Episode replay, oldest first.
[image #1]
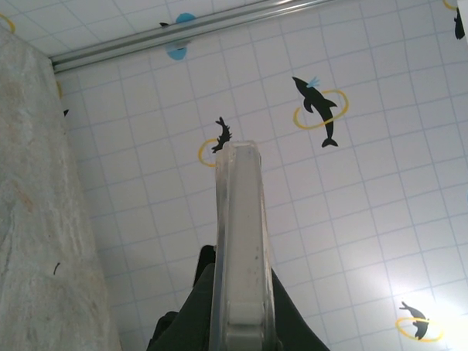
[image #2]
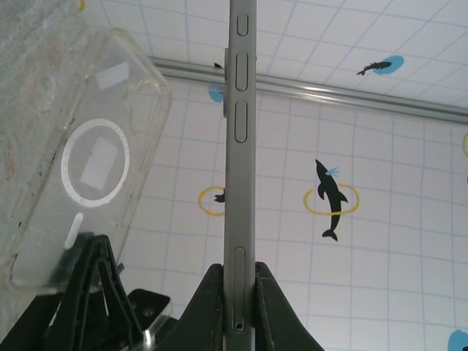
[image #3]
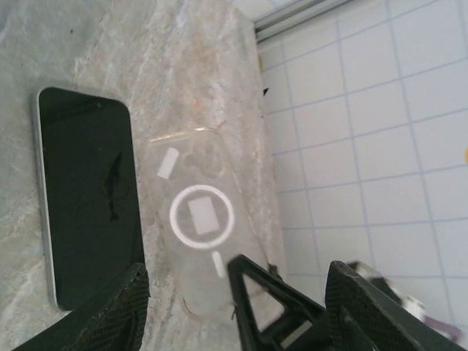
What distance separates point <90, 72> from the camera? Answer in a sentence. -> That's 0.235 m.
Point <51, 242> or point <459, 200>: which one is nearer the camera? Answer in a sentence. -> Point <51, 242> is closer to the camera.
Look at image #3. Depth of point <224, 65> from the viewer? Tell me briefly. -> Looks like 0.408 m.
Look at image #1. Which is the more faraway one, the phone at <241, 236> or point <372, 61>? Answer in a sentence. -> That's point <372, 61>.
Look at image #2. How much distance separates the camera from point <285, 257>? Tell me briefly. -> 0.669 m or so.
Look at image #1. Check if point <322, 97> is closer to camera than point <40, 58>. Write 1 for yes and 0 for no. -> 0
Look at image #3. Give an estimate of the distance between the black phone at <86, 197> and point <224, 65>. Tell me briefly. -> Somewhere around 0.274 m.
